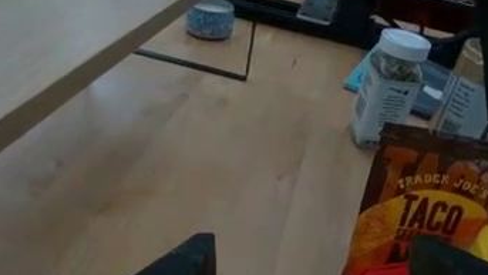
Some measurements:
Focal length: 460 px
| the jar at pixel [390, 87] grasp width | 0.050 metres |
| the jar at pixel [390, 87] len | 0.109 metres |
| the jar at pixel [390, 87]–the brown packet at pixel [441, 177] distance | 0.178 metres |
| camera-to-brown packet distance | 0.253 metres |
